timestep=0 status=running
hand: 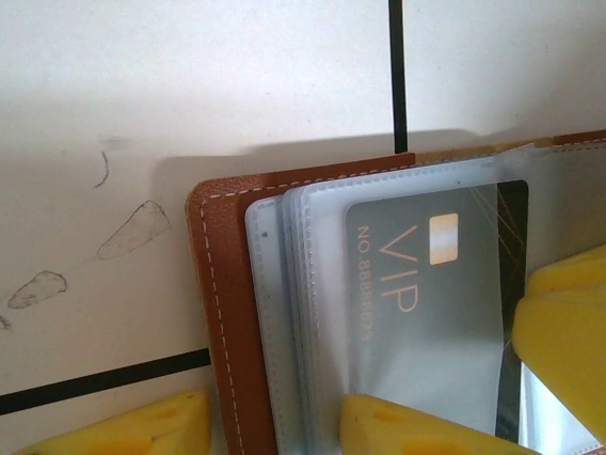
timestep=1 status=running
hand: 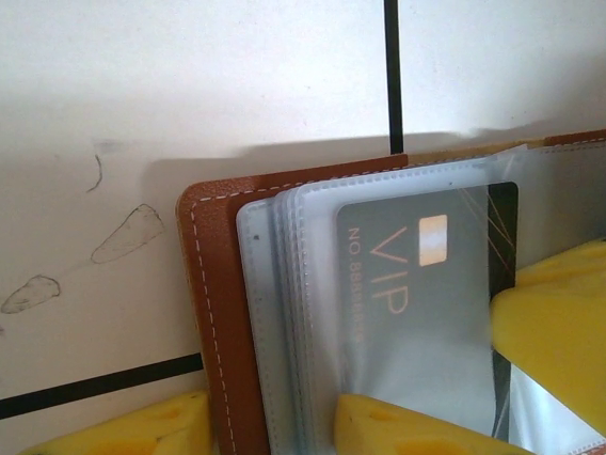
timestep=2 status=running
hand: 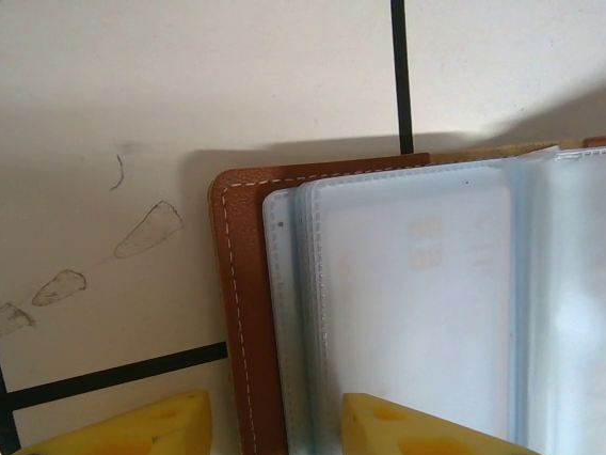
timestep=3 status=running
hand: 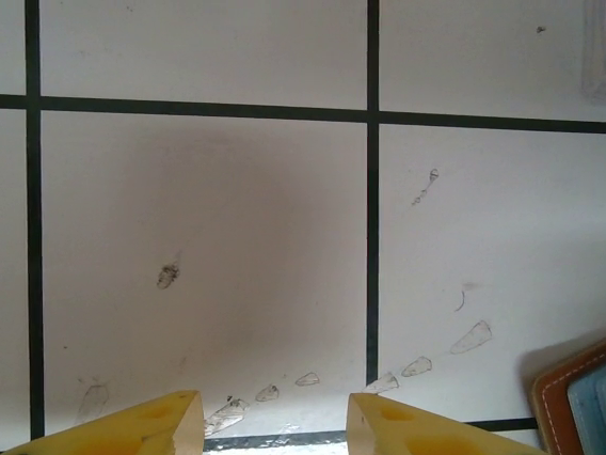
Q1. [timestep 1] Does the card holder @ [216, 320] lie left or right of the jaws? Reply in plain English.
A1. Pretty sure it's left.

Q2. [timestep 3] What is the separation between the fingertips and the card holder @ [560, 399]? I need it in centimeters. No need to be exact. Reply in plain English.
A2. roughly 10 cm

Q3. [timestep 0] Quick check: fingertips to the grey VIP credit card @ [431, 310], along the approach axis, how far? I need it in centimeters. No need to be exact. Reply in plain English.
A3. 1 cm forward.

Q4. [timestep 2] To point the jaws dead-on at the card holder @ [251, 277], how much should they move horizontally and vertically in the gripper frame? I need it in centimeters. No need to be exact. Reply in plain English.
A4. About 1 cm to the left and 3 cm up.

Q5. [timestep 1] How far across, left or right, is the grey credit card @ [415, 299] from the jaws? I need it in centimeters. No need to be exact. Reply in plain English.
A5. Probably 3 cm to the right.

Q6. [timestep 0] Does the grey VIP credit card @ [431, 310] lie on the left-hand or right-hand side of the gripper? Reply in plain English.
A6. The answer is right.

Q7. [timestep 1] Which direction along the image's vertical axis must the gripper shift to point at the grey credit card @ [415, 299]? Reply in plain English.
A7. Camera frame says up.

